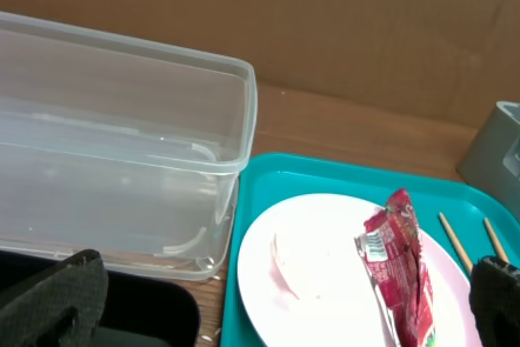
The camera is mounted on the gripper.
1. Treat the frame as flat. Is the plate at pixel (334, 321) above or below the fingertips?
below
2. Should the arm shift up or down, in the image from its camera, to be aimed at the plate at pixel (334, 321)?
down
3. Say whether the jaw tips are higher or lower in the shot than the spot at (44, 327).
higher
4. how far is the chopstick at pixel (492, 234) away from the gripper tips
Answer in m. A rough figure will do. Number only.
0.37
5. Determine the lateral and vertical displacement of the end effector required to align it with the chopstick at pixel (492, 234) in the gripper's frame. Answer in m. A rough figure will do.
0.21 to the right, 0.19 down
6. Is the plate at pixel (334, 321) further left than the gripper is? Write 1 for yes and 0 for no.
0
